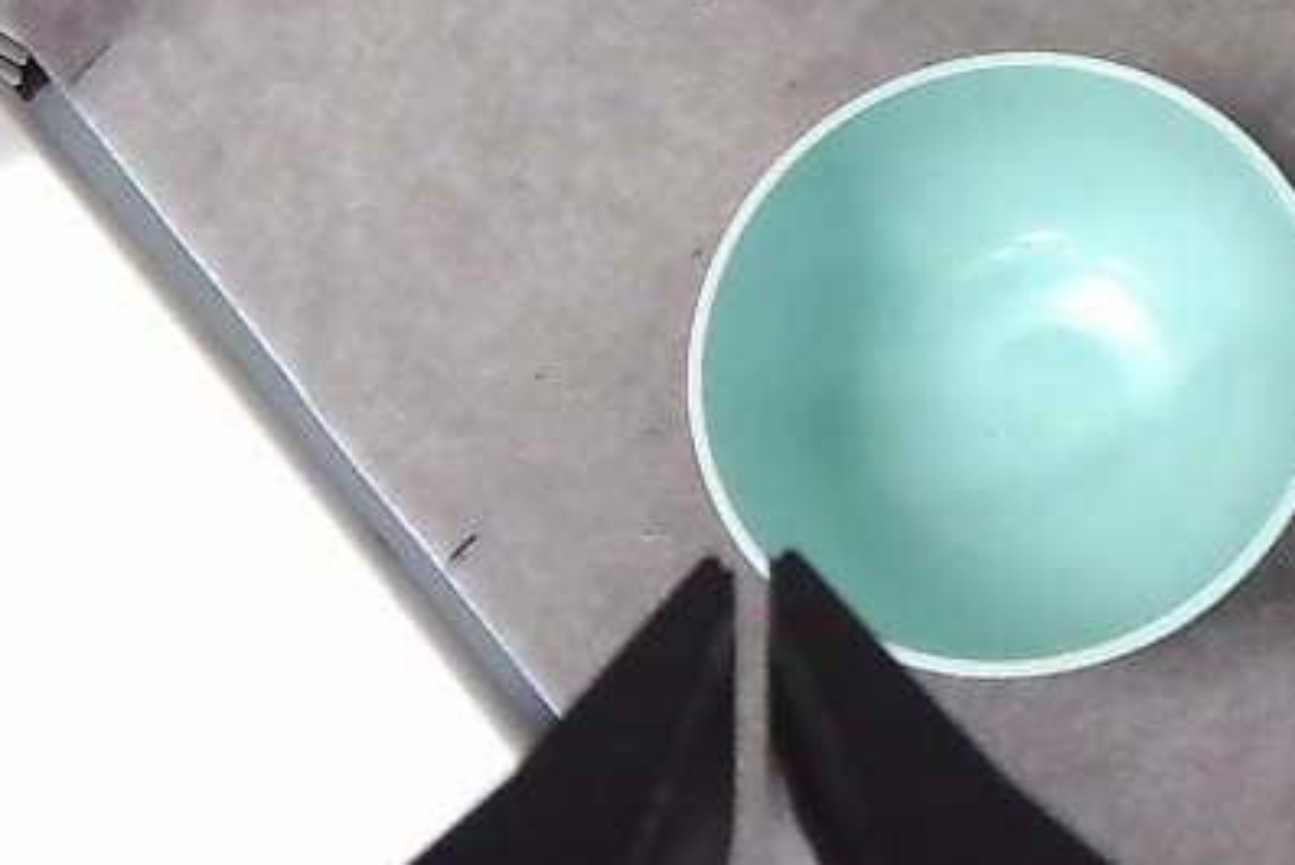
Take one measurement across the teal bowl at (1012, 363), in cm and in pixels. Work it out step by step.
Physical size ≈ 11.8 cm
Edge pixels: (750, 196), (1287, 524)
Apparent size = √((1287 - 750)² + (524 - 196)²) = 629 px
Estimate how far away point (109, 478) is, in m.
0.40
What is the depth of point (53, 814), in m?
0.37
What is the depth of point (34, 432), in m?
0.41
